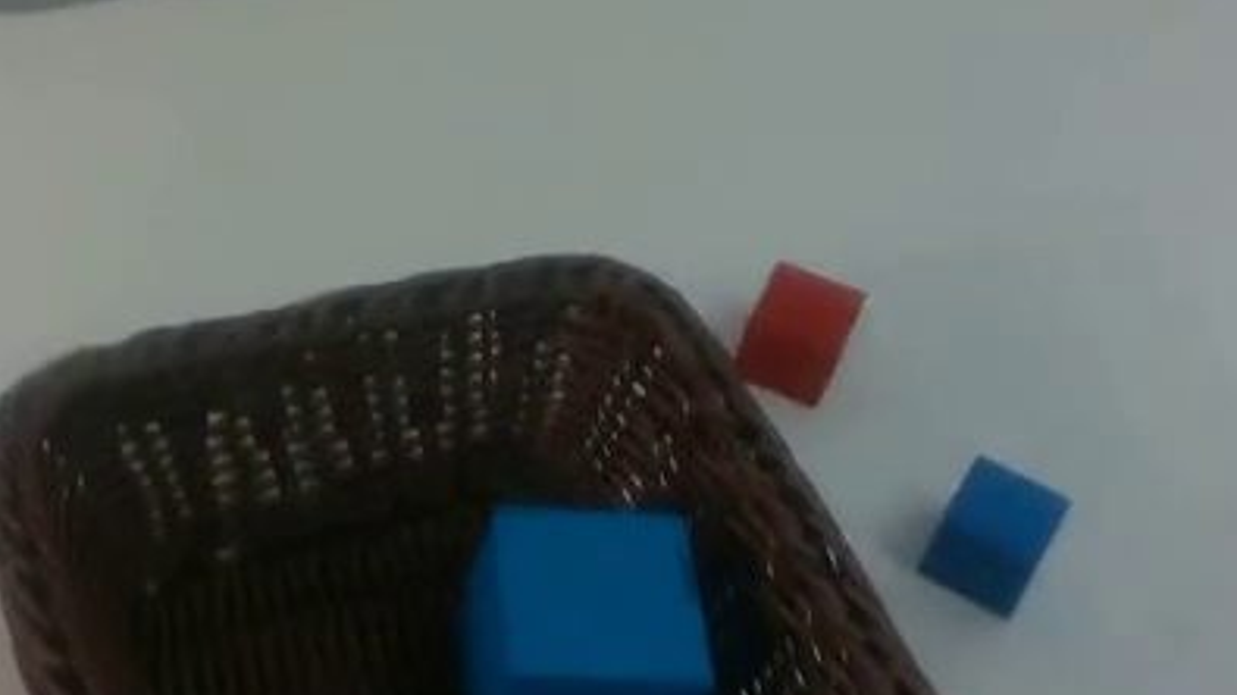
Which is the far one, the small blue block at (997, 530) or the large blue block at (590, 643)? The small blue block.
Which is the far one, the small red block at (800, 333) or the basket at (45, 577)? The small red block.
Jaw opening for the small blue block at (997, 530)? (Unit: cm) 2.8 cm.
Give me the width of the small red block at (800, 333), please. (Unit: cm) 3.0 cm.
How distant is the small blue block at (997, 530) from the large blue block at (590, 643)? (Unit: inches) 5.8 in.
